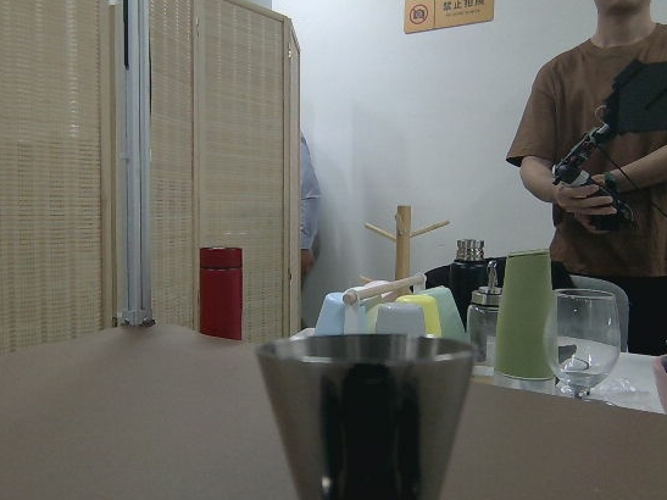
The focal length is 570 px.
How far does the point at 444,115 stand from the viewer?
100.81 inches

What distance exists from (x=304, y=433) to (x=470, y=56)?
101.81 inches

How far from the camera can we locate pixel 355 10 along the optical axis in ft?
8.91

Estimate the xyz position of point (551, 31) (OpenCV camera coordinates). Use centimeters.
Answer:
(89.0, -89.4, 233.8)

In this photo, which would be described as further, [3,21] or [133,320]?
[3,21]

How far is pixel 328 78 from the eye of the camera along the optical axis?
2.80 m

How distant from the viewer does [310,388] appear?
0.453ft

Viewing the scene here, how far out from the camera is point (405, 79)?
2.63 m

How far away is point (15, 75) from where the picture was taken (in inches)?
45.20

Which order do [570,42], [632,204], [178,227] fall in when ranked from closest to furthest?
1. [632,204]
2. [178,227]
3. [570,42]

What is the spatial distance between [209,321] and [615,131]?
0.82 m

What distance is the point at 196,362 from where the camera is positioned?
0.65 meters

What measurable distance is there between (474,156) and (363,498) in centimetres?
249.9

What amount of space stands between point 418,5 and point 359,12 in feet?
0.97

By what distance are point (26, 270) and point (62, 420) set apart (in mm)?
837

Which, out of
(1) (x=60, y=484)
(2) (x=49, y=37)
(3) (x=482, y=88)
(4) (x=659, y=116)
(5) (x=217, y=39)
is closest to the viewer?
(1) (x=60, y=484)

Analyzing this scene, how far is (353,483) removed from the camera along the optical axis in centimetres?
13.7

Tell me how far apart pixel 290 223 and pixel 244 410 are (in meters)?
1.53

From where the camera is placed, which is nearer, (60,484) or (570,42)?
(60,484)

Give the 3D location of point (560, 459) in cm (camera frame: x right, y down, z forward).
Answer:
(16.4, 15.2, 41.5)

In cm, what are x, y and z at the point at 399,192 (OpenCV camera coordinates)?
(31.0, -27.3, 268.2)

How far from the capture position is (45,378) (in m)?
0.58

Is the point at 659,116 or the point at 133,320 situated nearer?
the point at 133,320
